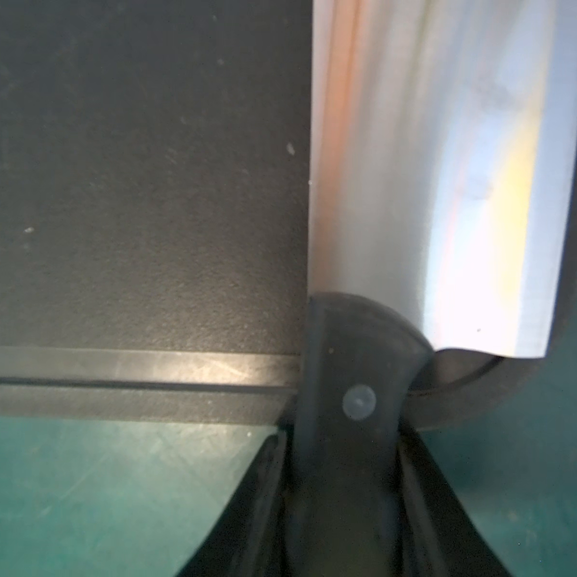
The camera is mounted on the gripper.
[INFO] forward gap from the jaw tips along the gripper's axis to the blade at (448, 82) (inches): 1
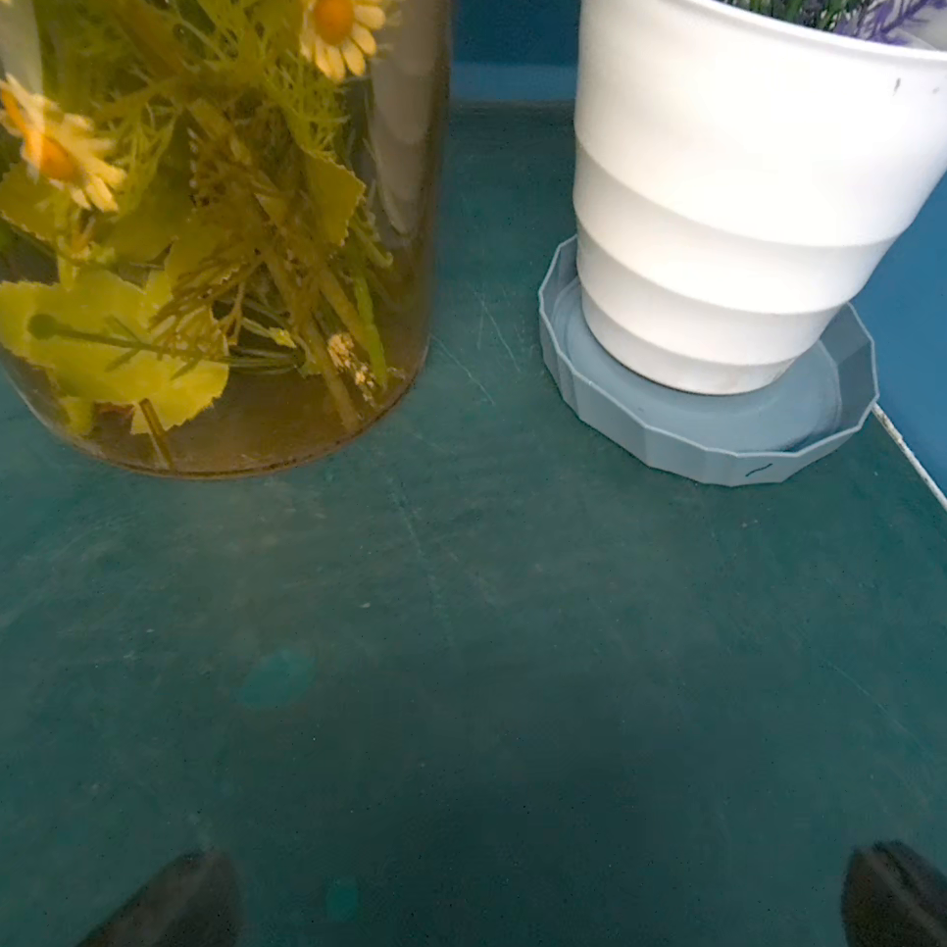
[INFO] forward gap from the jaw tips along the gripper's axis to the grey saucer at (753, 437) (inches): 7
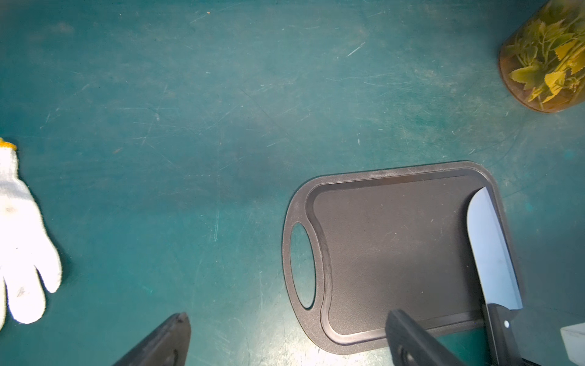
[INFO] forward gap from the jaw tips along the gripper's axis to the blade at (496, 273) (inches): 5
